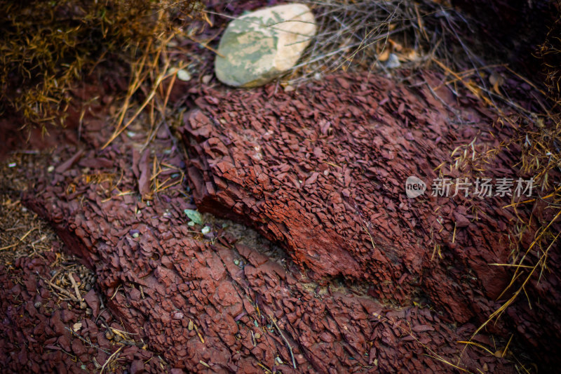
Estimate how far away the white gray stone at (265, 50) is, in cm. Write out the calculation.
Edges: (215, 59), (316, 29)
Real size ≈ 10.9 cm
Apparent size = √((316 − 215)² + (59 − 29)²) = 105 px
Focal length ≈ 550 px
Depth = focal length × real size / apparent size = 550 × 10.9 / 105 = 57.1 cm
